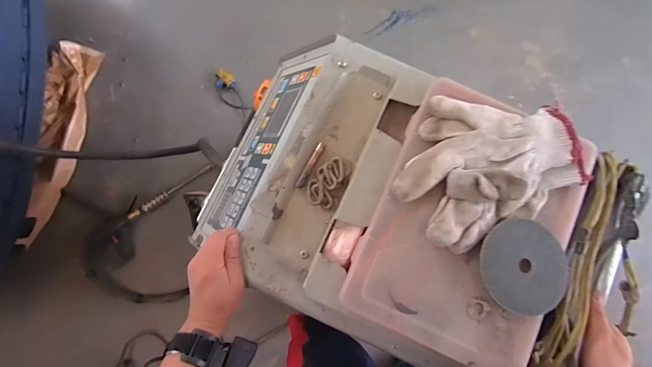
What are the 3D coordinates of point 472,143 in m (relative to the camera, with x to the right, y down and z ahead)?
(0.161, -0.044, 0.366)

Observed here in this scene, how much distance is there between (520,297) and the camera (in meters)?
0.362

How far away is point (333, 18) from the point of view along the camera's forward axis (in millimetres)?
1575

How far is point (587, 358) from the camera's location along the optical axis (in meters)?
0.401

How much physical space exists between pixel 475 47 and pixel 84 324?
83.37 inches

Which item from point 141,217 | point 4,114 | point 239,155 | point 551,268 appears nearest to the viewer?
point 551,268

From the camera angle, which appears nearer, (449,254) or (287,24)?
(449,254)

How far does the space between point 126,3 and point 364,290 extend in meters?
1.771

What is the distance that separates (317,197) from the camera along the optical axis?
16.97 inches

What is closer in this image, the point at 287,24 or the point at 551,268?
the point at 551,268

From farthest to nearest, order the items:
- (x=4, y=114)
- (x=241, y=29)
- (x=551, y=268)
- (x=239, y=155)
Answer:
(x=241, y=29) → (x=4, y=114) → (x=239, y=155) → (x=551, y=268)

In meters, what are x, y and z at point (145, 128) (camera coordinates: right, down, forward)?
(-0.731, -0.223, 1.351)

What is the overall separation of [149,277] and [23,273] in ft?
1.510

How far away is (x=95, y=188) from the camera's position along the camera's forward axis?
1.390 meters

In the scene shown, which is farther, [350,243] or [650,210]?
[650,210]

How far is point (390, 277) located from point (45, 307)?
1560mm

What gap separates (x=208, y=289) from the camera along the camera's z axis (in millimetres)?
392

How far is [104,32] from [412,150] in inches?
66.07

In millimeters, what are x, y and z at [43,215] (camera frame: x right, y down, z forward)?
(-1098, 124, 1302)

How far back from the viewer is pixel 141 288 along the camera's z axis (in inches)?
52.24

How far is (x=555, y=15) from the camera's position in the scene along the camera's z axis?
1.551 metres

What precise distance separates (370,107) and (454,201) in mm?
173

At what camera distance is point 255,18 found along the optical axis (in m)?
1.589
